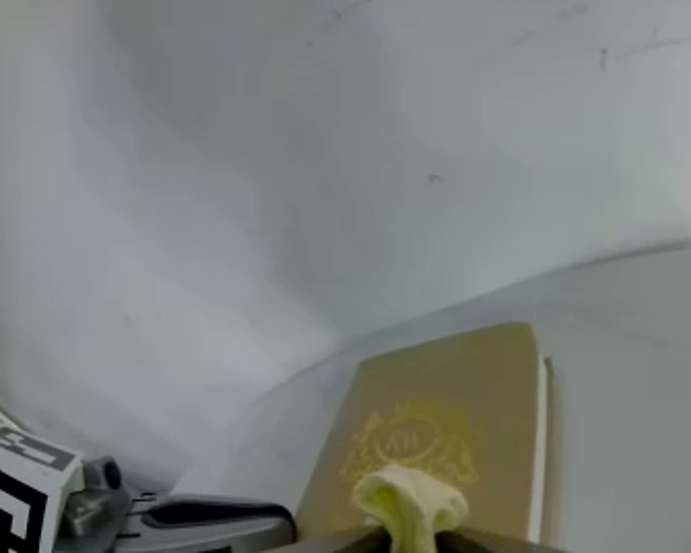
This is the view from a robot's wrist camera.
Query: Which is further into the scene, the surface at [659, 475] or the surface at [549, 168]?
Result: the surface at [549, 168]
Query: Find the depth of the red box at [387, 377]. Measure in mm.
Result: I can't answer that: there isn't a red box in the photo.
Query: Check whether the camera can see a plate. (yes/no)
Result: no
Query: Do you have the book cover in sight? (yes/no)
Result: yes
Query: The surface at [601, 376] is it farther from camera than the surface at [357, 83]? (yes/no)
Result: no
